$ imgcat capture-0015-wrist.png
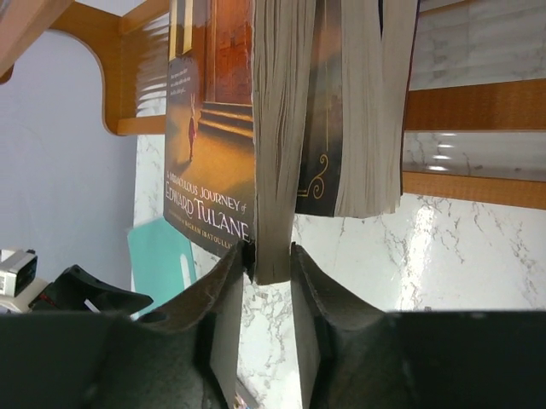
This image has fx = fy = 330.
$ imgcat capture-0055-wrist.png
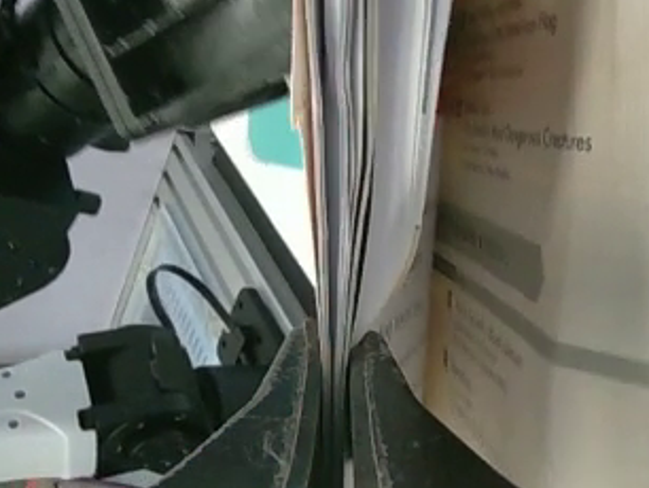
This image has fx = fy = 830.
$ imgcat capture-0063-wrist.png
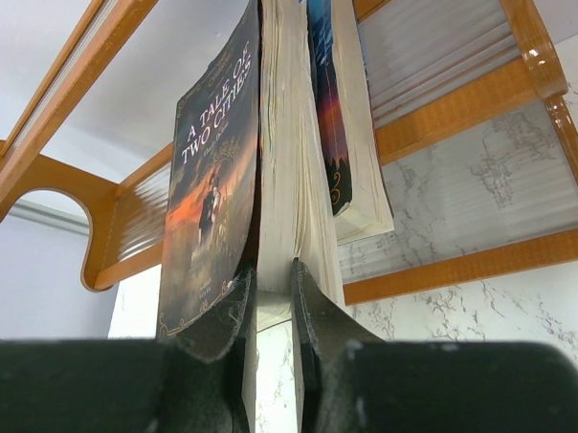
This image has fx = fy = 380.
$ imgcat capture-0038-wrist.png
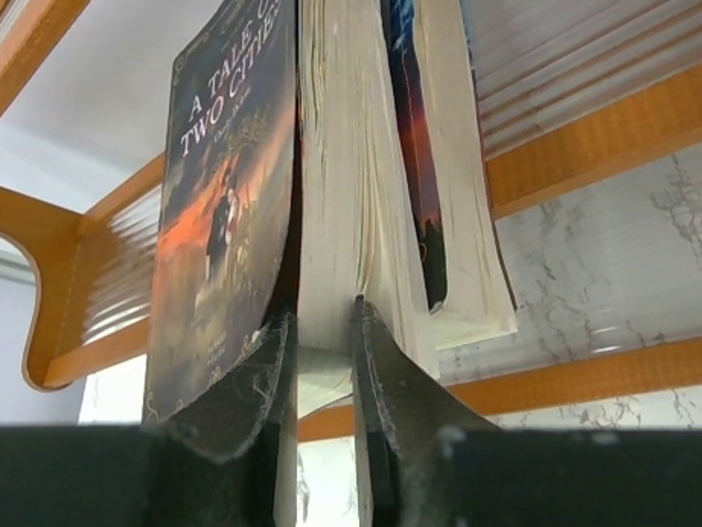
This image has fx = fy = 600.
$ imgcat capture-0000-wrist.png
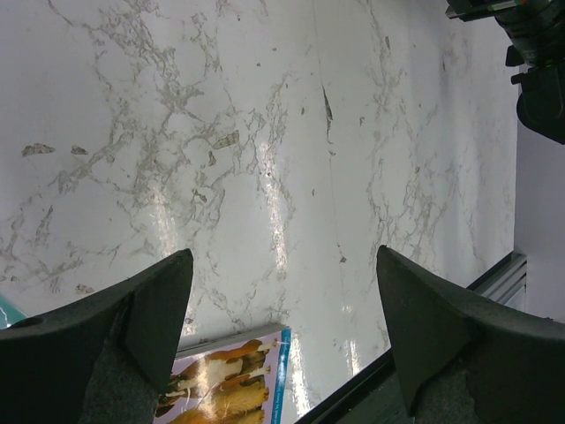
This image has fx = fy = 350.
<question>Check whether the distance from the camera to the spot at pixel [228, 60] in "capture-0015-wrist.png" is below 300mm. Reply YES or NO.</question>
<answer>YES</answer>
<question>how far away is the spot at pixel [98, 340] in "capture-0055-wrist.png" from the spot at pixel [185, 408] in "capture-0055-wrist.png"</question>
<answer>About 70mm, straight-line.</answer>
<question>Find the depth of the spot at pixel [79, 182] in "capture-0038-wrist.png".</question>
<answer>Around 566mm.</answer>
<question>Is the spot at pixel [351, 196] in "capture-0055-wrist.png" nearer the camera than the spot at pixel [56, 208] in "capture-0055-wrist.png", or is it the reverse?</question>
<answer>Closer: the spot at pixel [351, 196] in "capture-0055-wrist.png"</answer>
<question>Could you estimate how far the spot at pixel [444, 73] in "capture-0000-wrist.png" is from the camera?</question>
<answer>Its depth is about 474mm.</answer>
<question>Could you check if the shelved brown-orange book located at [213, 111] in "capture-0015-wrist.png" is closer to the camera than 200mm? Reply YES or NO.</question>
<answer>YES</answer>
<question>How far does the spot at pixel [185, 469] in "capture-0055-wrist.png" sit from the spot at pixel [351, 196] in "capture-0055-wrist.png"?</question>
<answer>They're about 52mm apart.</answer>
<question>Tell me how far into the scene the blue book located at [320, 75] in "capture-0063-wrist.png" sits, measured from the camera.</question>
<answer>Looks like 227mm.</answer>
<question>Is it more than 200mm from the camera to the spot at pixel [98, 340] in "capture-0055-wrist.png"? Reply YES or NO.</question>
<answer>YES</answer>
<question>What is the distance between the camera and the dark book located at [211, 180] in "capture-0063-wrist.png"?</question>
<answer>Roughly 220mm from the viewpoint.</answer>
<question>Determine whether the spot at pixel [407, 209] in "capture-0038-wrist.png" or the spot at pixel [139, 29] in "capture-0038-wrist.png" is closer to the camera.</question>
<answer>It's the spot at pixel [407, 209] in "capture-0038-wrist.png".</answer>
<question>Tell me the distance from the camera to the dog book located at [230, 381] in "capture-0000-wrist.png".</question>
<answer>Maybe 291mm.</answer>
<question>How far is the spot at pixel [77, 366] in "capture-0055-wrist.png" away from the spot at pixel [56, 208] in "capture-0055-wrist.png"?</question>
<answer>Roughly 186mm in a straight line.</answer>
